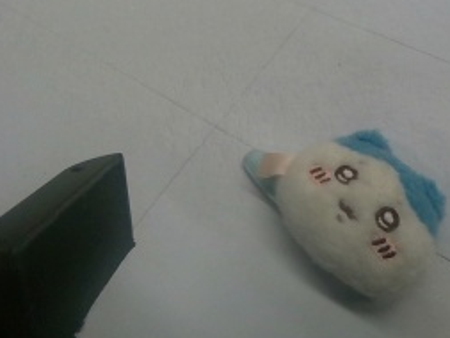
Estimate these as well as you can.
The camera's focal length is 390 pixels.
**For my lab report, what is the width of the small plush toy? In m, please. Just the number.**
0.060

